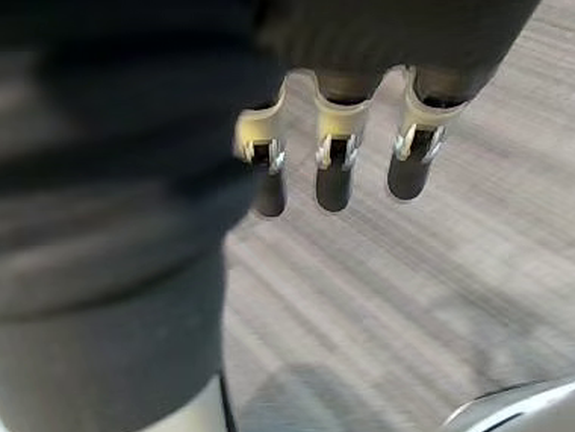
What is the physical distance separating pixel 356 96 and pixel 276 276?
0.596 m

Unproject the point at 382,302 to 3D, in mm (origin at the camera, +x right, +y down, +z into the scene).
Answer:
(130, 119, 616)

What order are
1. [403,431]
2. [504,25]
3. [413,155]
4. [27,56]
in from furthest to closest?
[403,431], [413,155], [504,25], [27,56]

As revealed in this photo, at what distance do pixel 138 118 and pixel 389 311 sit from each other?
596mm

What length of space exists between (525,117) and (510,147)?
0.156ft

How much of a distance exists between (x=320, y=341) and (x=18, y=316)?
0.614 meters

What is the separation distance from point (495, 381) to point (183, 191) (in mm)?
568

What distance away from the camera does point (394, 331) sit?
595 millimetres

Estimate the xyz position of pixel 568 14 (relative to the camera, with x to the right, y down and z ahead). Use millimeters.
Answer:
(397, -285, 644)

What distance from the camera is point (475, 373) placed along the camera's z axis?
0.532 meters

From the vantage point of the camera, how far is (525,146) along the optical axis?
0.604 metres

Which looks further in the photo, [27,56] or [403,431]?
[403,431]

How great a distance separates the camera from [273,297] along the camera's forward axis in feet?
2.285

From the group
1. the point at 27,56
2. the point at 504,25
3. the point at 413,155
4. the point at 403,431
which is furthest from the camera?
the point at 403,431

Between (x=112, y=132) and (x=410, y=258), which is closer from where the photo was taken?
(x=112, y=132)

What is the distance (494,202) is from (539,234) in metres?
0.070

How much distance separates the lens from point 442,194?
633 mm

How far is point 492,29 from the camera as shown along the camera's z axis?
0.074 m

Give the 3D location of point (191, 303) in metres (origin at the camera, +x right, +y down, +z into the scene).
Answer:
(-0.013, 0.012, 0.060)

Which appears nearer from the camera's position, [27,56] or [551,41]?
[27,56]

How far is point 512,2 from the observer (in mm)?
70

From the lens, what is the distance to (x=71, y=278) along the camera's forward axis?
0.051 metres

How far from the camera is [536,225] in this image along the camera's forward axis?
0.562m
